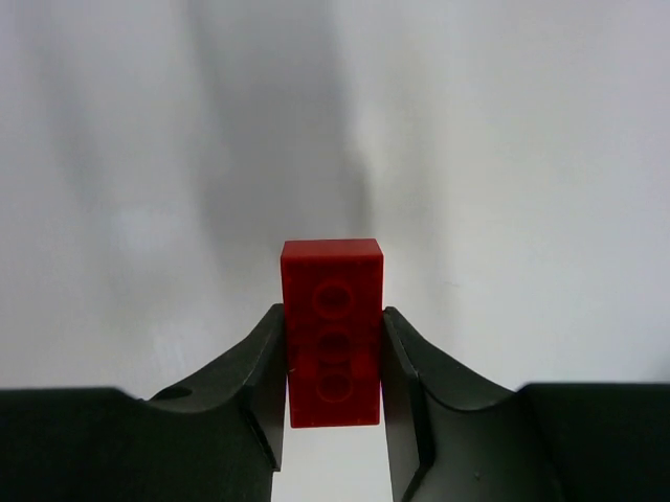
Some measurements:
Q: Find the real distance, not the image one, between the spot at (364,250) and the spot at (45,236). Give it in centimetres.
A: 17.9 cm
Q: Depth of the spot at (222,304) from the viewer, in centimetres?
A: 22.8 cm
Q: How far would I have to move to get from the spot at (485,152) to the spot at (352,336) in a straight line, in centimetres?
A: 13.8 cm
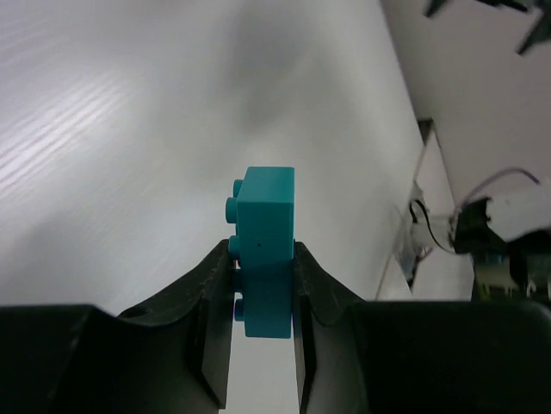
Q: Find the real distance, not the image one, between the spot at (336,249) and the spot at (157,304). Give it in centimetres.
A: 41.3 cm
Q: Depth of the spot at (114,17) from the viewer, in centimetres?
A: 24.7 cm
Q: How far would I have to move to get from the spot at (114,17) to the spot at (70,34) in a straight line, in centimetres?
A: 3.8 cm
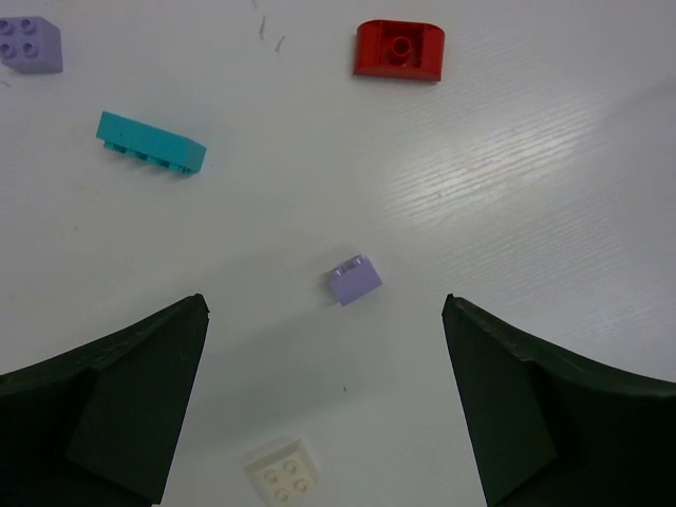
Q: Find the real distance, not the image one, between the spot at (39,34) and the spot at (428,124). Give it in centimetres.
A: 28.2 cm
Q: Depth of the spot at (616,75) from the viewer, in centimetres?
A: 29.4 cm
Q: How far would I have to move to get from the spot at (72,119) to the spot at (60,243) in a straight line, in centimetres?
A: 9.4 cm
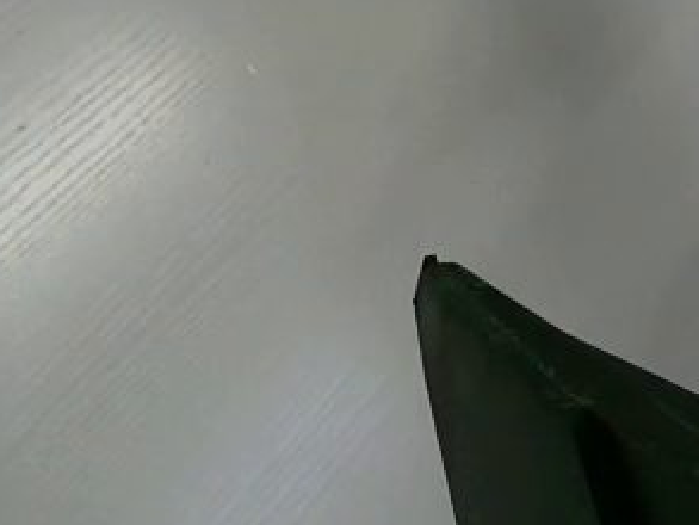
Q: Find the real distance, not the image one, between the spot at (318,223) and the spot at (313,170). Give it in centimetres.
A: 2.3 cm
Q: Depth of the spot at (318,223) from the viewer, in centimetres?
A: 41.2 cm
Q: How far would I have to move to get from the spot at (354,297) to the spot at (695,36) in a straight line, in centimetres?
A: 29.4 cm
